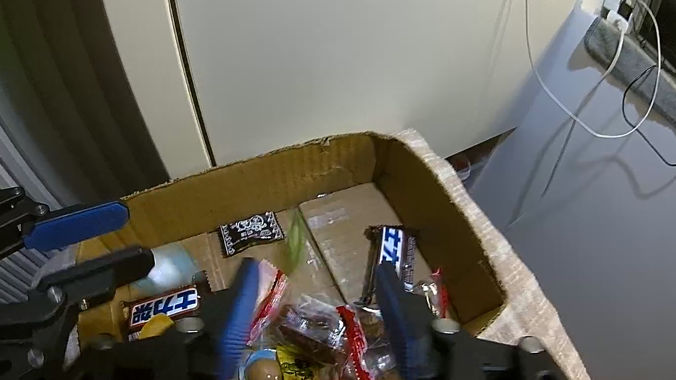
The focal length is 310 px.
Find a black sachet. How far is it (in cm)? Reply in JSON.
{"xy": [253, 231], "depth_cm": 23.7}
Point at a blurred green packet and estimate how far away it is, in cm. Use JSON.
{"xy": [295, 236], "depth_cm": 24.5}
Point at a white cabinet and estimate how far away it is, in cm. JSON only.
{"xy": [337, 26], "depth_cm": 21.7}
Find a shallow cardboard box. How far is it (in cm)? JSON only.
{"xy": [441, 194], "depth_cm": 20.8}
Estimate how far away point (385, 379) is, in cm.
15.2
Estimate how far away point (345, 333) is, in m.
0.166
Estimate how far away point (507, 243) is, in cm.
24.6
